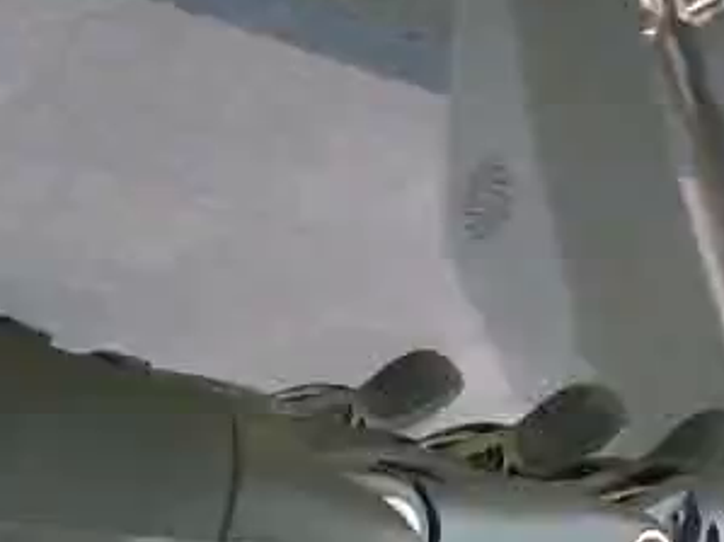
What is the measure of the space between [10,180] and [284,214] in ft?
1.58

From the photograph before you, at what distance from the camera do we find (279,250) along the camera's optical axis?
2.22 metres

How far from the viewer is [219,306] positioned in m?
2.44

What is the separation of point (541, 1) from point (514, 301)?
1.061ft

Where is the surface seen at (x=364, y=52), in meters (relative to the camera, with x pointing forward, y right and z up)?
(1.633, 0.008, 0.341)

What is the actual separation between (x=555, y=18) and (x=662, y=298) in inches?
12.75

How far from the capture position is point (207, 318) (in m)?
2.50

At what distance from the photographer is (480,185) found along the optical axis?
3.578 ft

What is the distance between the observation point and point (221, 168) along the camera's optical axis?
190.9cm

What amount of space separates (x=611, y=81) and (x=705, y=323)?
0.28 metres

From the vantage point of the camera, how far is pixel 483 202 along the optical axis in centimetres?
108.1

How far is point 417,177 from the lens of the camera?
2.00 meters

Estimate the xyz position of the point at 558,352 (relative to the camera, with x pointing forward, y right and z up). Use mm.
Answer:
(942, 179, -73)

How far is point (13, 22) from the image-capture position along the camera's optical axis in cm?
151.3

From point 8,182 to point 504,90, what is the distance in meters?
1.12

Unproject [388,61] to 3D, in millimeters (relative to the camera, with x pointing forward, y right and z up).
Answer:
(1656, 46, 332)

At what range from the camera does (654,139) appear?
3.538 feet
